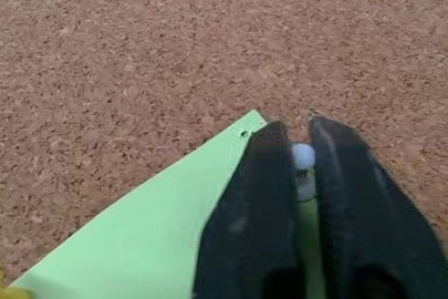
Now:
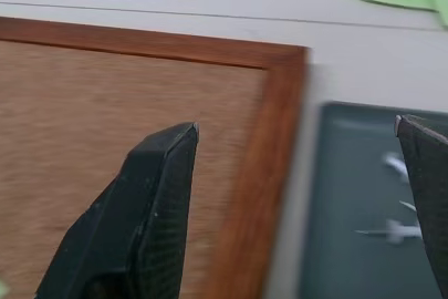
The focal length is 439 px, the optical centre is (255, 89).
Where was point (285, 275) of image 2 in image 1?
out of view
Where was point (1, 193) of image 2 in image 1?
[346, 94]
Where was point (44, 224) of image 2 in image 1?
[423, 146]
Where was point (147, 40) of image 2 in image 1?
out of view
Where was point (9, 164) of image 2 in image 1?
[343, 60]
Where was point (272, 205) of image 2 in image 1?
out of view
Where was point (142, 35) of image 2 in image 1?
out of view
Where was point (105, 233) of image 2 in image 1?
on the gripper
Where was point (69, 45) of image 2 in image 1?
out of view
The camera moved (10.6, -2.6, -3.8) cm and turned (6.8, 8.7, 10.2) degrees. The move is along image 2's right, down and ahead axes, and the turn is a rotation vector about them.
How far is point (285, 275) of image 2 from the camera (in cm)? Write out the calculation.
In image 1: out of view, so can't triangulate
Estimated depth ≈ 14.8 cm
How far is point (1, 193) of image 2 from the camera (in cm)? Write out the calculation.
In image 1: (346, 94)
Lens distortion: small
Without the rotation = (346, 94) rotated by (-6.8, -8.7, -10.2) degrees = (283, 135)
Parallax in x = 283 - 1 = 282 px
Pixels from centre = 283 - 255 = 28 px
Depth = (focal length · move right - pixels from centre · move ahead) / parallax = (439 · 10.6 - 28 · (-3.8)) / 282 = (4653.4 - (-106.4)) / 282 = 4759.8 / 282 = 16.9 cm
